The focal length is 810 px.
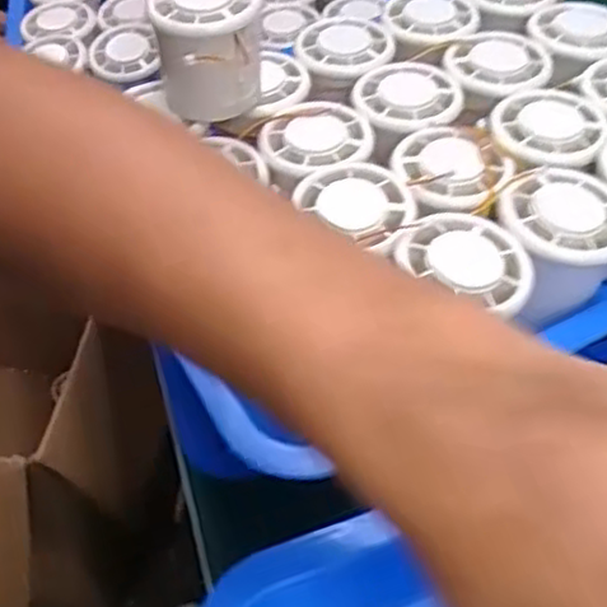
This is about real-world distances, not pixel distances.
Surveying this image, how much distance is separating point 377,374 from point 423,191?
0.685 feet

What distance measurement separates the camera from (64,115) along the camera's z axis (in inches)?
9.22

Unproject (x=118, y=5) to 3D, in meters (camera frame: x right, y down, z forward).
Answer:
(-0.141, -0.228, 0.598)

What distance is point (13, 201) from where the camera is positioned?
23.7 centimetres

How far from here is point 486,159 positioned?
39.4 centimetres

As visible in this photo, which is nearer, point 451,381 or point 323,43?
point 451,381

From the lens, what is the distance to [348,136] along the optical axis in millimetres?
406

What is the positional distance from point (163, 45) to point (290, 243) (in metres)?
0.215

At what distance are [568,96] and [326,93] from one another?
125 mm

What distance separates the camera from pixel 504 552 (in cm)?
16.2

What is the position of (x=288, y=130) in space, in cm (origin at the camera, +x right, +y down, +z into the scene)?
(-0.8, -8.9, 40.7)

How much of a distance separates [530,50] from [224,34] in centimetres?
18.0

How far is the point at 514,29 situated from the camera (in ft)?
1.557

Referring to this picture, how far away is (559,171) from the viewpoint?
0.381 metres

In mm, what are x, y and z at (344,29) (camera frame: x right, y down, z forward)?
(23, -162, 470)

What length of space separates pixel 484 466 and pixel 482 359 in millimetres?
27

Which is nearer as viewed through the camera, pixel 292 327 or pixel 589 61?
pixel 292 327

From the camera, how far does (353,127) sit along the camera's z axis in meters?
0.411

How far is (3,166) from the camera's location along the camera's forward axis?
23.6 cm

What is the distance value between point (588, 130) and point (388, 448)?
28.3 centimetres
